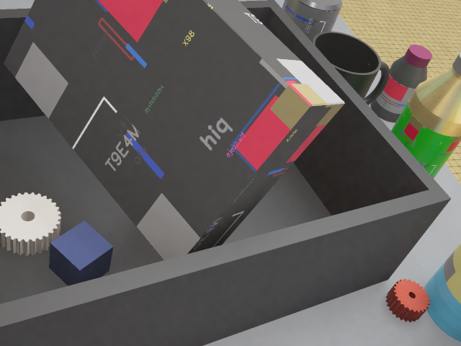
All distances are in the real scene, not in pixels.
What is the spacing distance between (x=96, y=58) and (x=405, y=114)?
329mm

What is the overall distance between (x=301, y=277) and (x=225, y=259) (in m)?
0.10

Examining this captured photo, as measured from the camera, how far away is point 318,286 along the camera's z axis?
0.48 metres

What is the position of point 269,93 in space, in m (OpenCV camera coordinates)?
(0.023, -0.048, 0.348)

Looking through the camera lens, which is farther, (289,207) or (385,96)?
(385,96)

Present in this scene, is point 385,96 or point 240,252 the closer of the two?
point 240,252

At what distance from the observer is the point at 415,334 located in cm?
51.8

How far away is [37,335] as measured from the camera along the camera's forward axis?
329 mm

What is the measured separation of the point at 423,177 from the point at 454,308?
4.94 inches

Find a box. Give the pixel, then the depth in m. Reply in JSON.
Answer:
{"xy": [172, 107], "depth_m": 0.387}

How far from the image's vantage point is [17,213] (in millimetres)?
475

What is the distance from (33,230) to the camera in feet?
1.53

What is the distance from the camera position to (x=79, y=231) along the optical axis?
45.9 centimetres

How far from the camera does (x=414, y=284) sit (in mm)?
535

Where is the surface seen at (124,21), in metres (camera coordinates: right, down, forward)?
(-0.073, -0.105, 0.398)

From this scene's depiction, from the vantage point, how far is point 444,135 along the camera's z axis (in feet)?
1.86

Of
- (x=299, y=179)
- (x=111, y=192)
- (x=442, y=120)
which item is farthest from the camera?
(x=299, y=179)

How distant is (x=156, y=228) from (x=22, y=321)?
12.1 cm

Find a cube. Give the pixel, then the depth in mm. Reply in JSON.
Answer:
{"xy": [80, 255], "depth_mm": 444}
